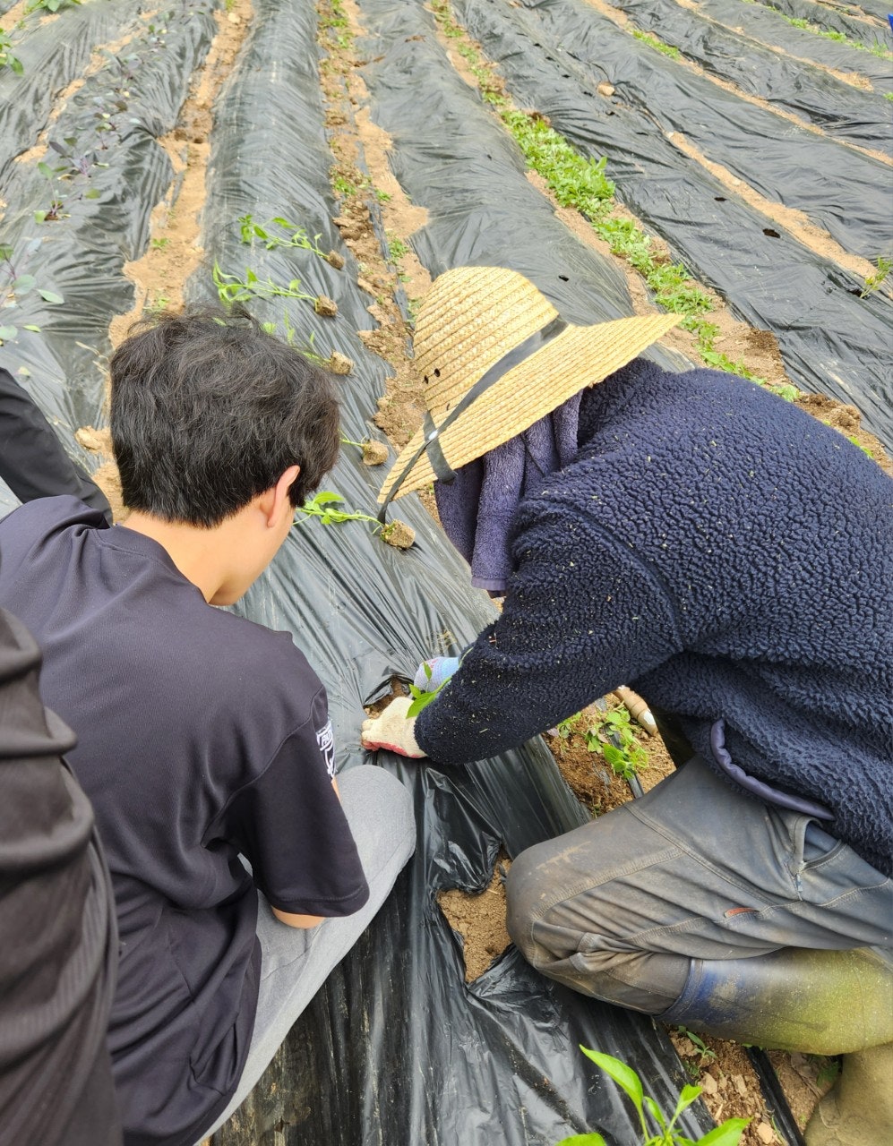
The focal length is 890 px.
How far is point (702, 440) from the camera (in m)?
0.853
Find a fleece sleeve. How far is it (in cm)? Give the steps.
Location: (553, 641)
Opposite edges: (438, 760), (633, 553)
Size in the image = √((633 − 438)² + (760 − 553)²) = 284 px
True size ≈ 28.8 cm
Distance = focal length × true size ÷ size in the image = 890 × 28.8 ÷ 284 = 90.3 cm
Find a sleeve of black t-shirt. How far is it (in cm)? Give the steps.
Location: (298, 826)
Opposite edges: (310, 913), (316, 694)
Size in the image = √((316 − 310)² + (913 − 694)²) = 219 px
True size ≈ 20.3 cm
Distance = focal length × true size ÷ size in the image = 890 × 20.3 ÷ 219 = 82.5 cm
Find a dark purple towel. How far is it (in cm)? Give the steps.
Location: (503, 491)
Opposite edges: (462, 553), (581, 391)
Size in the image = √((581 − 462)² + (553 − 391)²) = 201 px
True size ≈ 21.9 cm
Distance = focal length × true size ÷ size in the image = 890 × 21.9 ÷ 201 = 97.0 cm
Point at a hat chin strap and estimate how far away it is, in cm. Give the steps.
Location: (466, 402)
Opposite edges: (378, 519), (557, 315)
Size in the image = √((557 − 378)² + (519 − 315)²) = 271 px
True size ≈ 28.8 cm
Distance = focal length × true size ÷ size in the image = 890 × 28.8 ÷ 271 = 94.6 cm
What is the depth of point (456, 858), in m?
1.184
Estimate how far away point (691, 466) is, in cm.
84.0
